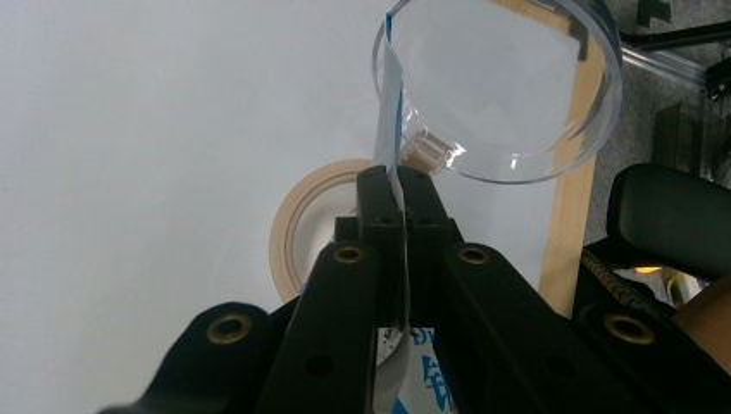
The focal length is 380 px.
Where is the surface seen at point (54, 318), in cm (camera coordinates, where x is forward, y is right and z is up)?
(21.3, -17.9, -6.4)

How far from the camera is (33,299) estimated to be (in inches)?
8.40

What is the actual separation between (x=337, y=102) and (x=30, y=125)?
195 millimetres

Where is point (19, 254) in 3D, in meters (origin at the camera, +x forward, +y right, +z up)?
(0.217, -0.201, -0.027)

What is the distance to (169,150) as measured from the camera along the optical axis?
0.244m

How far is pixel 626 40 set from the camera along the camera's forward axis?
117.1 cm

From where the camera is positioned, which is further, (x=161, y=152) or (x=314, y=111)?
(x=314, y=111)

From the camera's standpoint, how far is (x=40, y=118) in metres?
0.234

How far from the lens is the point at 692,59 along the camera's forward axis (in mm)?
1204

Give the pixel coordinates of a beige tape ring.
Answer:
(297,228)

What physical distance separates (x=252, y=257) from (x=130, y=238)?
0.075m

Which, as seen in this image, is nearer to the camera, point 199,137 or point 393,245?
point 393,245

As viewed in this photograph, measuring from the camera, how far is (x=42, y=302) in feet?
0.701

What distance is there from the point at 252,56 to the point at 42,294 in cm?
19.8

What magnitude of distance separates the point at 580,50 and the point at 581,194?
0.129 meters

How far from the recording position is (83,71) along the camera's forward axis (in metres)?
0.244

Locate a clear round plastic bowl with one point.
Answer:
(500, 85)

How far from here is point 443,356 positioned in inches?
3.13
